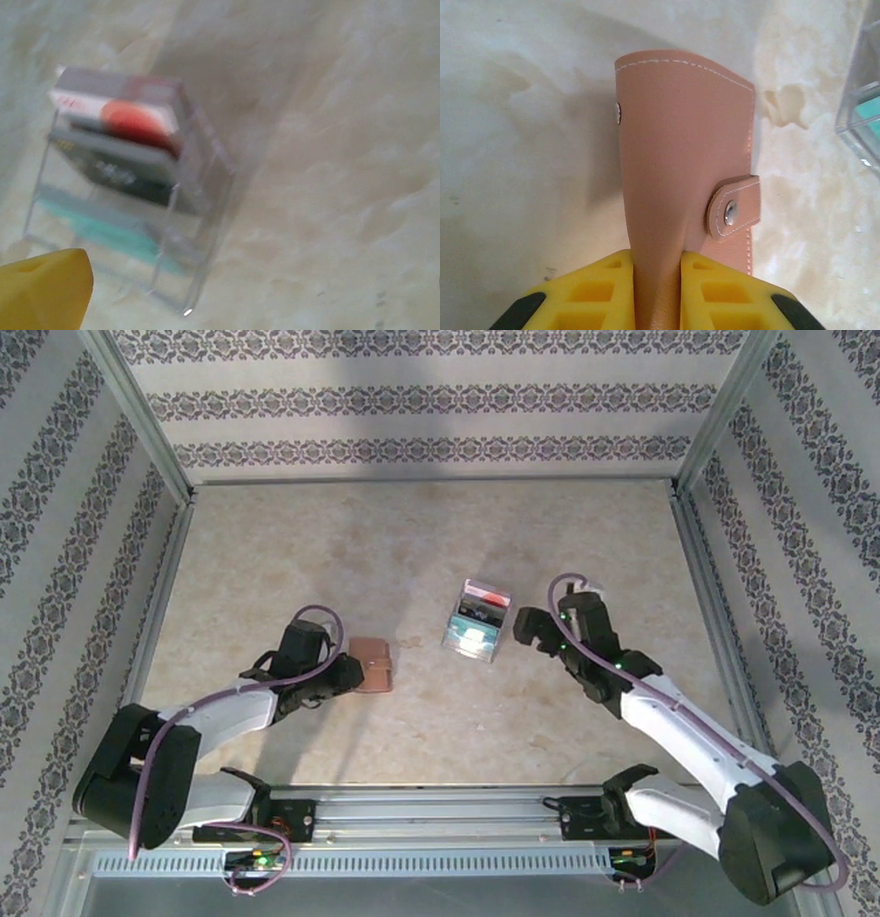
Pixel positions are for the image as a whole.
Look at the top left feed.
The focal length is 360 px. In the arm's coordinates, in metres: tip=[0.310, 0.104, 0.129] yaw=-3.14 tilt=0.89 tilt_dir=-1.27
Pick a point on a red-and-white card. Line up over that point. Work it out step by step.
Red-and-white card: pixel (120, 115)
Spot straight below the gripper: (338, 271)
Error right in the image: about -0.099 m
Error up in the image: about 0.077 m
Image right, in the arm's axes = (cos(yaw), sin(yaw)) = (cos(-3.14), sin(-3.14)) = (-1.000, -0.002)
Image up, in the arm's axes = (-sin(yaw), cos(yaw)) = (0.002, -1.000)
Move = error right * image right + error up * image up = -0.099 * (-1.000, -0.002) + 0.077 * (0.002, -1.000) = (0.099, -0.077) m
New position = tip + move = (0.310, 0.104) + (0.099, -0.077) = (0.409, 0.027) m
Length of the move = sqrt(0.099^2 + (-0.077)^2) = 0.125 m
Already lined up (within 0.02 m)? 0.125 >= 0.02, so no
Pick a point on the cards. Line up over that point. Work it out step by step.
Cards: pixel (120, 148)
Spot straight below the gripper: (338, 271)
Error right in the image: about -0.099 m
Error up in the image: about 0.060 m
Image right, in the arm's axes = (cos(yaw), sin(yaw)) = (cos(-3.14), sin(-3.14)) = (-1.000, -0.002)
Image up, in the arm's axes = (-sin(yaw), cos(yaw)) = (0.002, -1.000)
Move = error right * image right + error up * image up = -0.099 * (-1.000, -0.002) + 0.060 * (0.002, -1.000) = (0.099, -0.060) m
New position = tip + move = (0.310, 0.104) + (0.099, -0.060) = (0.409, 0.044) m
Length of the move = sqrt(0.099^2 + (-0.060)^2) = 0.116 m
Already lined up (within 0.02 m)? 0.116 >= 0.02, so no
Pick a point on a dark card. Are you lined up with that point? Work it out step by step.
Dark card: pixel (110, 169)
Spot straight below the gripper: (338, 271)
Error right in the image: about -0.120 m
Error up in the image: about 0.055 m
Image right, in the arm's axes = (cos(yaw), sin(yaw)) = (cos(-3.14), sin(-3.14)) = (-1.000, -0.002)
Image up, in the arm's axes = (-sin(yaw), cos(yaw)) = (0.002, -1.000)
Move = error right * image right + error up * image up = -0.120 * (-1.000, -0.002) + 0.055 * (0.002, -1.000) = (0.120, -0.055) m
New position = tip + move = (0.310, 0.104) + (0.120, -0.055) = (0.430, 0.049) m
Length of the move = sqrt(0.120^2 + (-0.055)^2) = 0.132 m
Lined up (within 0.02 m)? 0.132 >= 0.02, so no
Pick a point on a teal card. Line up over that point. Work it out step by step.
Teal card: pixel (92, 224)
Spot straight below the gripper: (338, 271)
Error right in the image: about -0.127 m
Error up in the image: about 0.024 m
Image right, in the arm's axes = (cos(yaw), sin(yaw)) = (cos(-3.14), sin(-3.14)) = (-1.000, -0.002)
Image up, in the arm's axes = (-sin(yaw), cos(yaw)) = (0.002, -1.000)
Move = error right * image right + error up * image up = -0.127 * (-1.000, -0.002) + 0.024 * (0.002, -1.000) = (0.127, -0.024) m
New position = tip + move = (0.310, 0.104) + (0.127, -0.024) = (0.437, 0.080) m
Length of the move = sqrt(0.127^2 + (-0.024)^2) = 0.129 m
Already lined up (within 0.02 m)? 0.129 >= 0.02, so no
